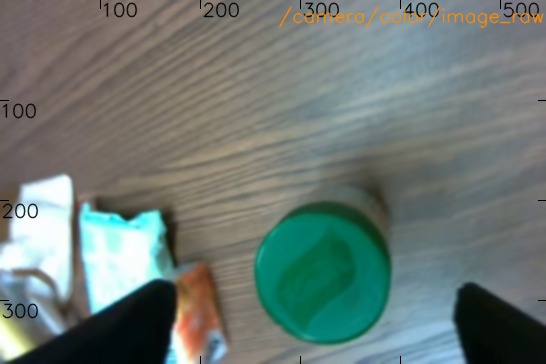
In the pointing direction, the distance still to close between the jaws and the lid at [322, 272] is 0.035 m.
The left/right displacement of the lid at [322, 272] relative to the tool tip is 0.002 m right.
